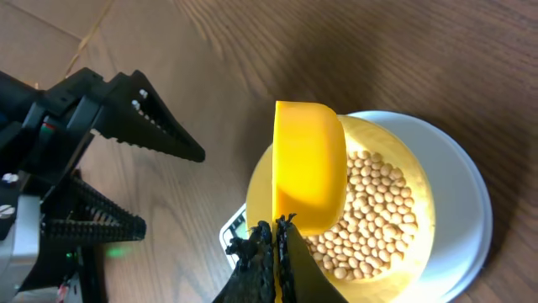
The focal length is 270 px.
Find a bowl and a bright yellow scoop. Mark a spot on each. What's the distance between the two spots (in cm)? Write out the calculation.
Bowl: pixel (368, 137), depth ≈ 17.6 cm
Bright yellow scoop: pixel (308, 139), depth ≈ 11.6 cm
Difference across the image ≈ 4.8 cm
Depth difference = 17.6 − 11.6 = 6.0 cm
Straight-line distance = √(difference across the image² + depth difference²) = √(4.8² + 6.0²) = 7.7 cm
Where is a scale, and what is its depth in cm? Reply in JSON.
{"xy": [464, 215], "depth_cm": 16.2}
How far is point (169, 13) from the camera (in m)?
0.514
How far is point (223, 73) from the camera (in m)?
0.380
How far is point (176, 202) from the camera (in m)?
0.370
